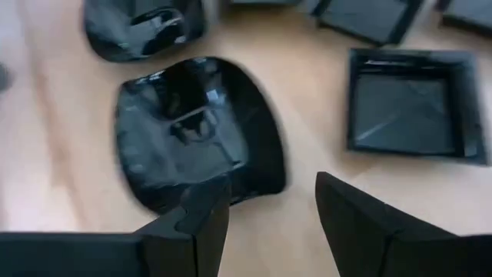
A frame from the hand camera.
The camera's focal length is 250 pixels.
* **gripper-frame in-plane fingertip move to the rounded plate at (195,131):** Left by 3.7 centimetres / up by 1.4 centimetres
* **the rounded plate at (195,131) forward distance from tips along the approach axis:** 2.8 centimetres
